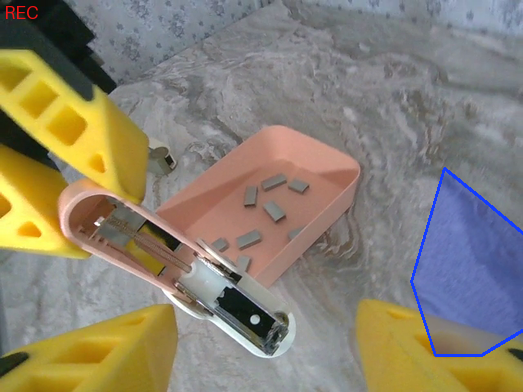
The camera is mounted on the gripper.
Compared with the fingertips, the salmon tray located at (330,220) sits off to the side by 63 mm to the right.
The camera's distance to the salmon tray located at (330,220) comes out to 297 mm.
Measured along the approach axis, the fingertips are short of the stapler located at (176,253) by 42 mm.
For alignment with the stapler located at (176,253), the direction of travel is left.
